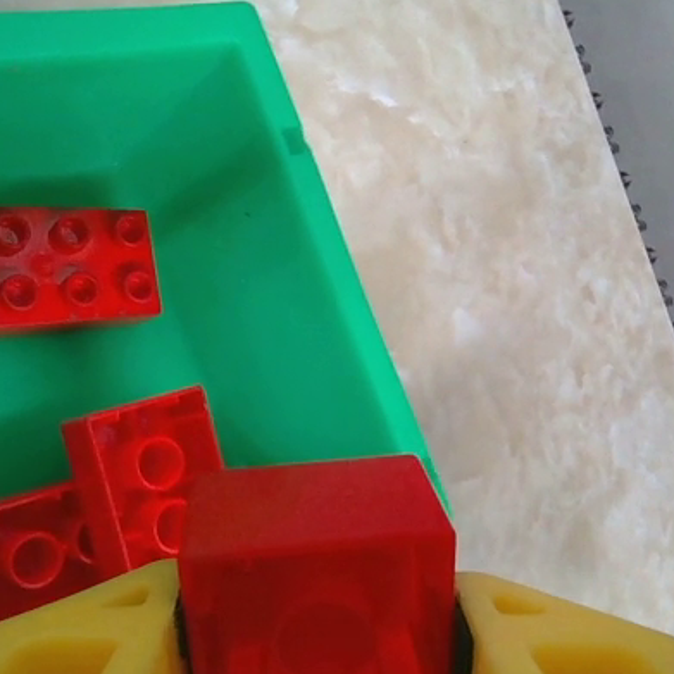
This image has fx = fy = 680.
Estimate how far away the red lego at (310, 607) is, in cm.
7.8
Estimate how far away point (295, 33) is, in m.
0.275
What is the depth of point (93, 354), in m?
0.203
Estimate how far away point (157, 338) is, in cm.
21.7
